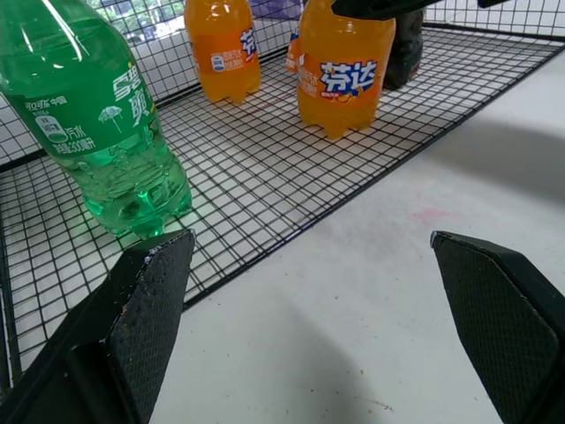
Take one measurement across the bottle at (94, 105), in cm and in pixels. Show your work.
Physical span ≈ 6.2 cm
Endpoints: (42, 145), (139, 73)
Span in the image = √((139 − 42)² + (145 − 73)²) = 121 px
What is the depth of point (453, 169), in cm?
22.0
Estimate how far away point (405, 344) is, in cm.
14.1
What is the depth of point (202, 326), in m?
0.164
